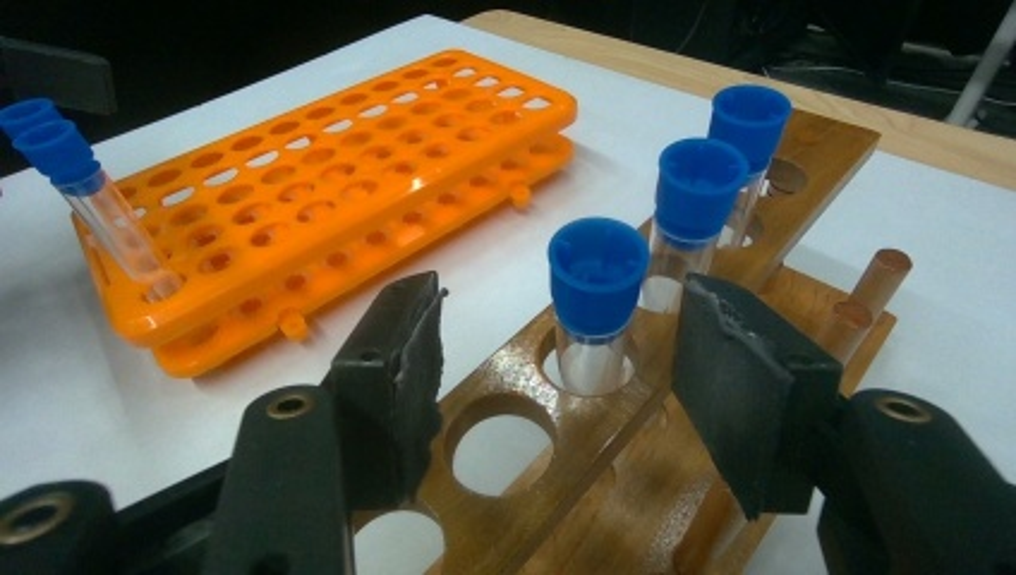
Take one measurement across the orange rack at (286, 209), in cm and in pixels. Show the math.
True size ≈ 23.5 cm
Opposite edges: (105, 302), (575, 111)
Size in pixels = √((575 − 105)² + (302 − 111)²) = 507 px
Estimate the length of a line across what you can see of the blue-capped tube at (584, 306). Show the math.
True size ≈ 1.1 cm
Opposite edges: (554, 306), (633, 306)
Size in pixels = 633 − 554 = 79 px
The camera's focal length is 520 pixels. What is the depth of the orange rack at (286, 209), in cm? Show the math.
Depth = focal length × true size / size in pixels = 520 × 23.5 / 507 = 24.1 cm
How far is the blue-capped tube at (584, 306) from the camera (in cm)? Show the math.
Depth = focal length × true size / size in pixels = 520 × 1.1 / 79 = 7.2 cm
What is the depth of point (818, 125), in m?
0.179
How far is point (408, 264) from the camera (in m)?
0.276
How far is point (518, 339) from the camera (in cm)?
12.5
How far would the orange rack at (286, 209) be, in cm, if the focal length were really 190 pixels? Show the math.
Depth = focal length × true size / size in pixels = 190 × 23.5 / 507 = 8.8 cm
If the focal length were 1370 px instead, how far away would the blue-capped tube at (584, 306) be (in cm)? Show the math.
Depth = focal length × true size / size in pixels = 1370 × 1.1 / 79 = 19.1 cm
